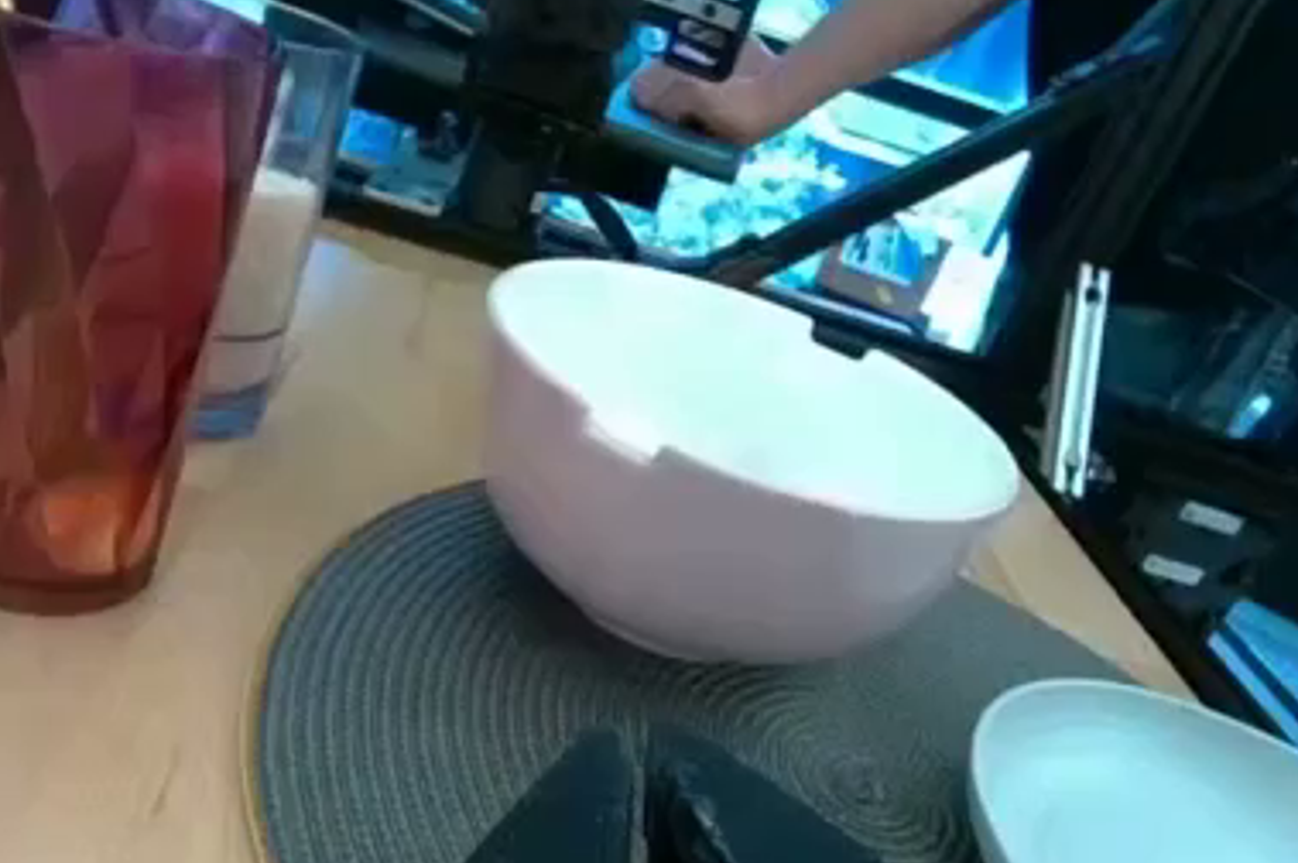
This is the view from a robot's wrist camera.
Q1. If you stood in front of the camera, facing it, which way, left or right, would you turn your head to look straight at the placemat at x=440, y=669?
A1. Right

Q2. Is the horizontal gap from the placemat at x=440, y=669 to the left edge bigger than half the image width?
A2. No

